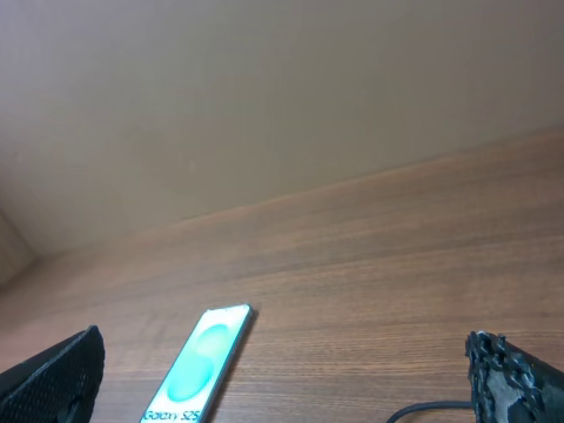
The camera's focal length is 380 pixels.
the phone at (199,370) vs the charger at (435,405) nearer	charger
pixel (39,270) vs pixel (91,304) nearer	pixel (91,304)
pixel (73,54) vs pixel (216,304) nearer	pixel (216,304)
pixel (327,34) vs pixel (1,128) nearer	pixel (327,34)
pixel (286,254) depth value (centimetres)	51.0
